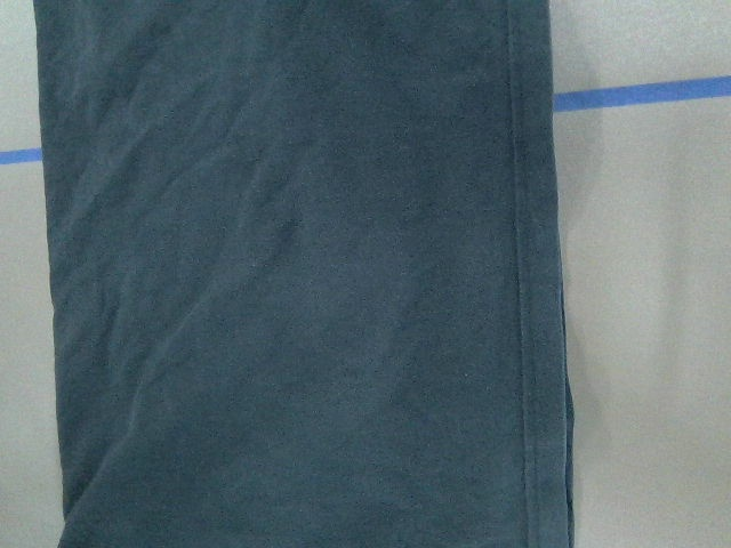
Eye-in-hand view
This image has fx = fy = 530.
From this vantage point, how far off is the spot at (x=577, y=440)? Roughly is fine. Roughly 292 mm
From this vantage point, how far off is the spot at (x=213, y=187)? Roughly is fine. Roughly 349 mm
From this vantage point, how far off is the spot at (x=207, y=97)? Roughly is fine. Roughly 342 mm
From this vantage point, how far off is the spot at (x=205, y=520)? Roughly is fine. Roughly 350 mm
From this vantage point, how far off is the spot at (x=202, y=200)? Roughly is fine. Roughly 352 mm
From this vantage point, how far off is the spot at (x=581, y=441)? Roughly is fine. Roughly 292 mm
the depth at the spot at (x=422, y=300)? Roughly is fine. Roughly 310 mm
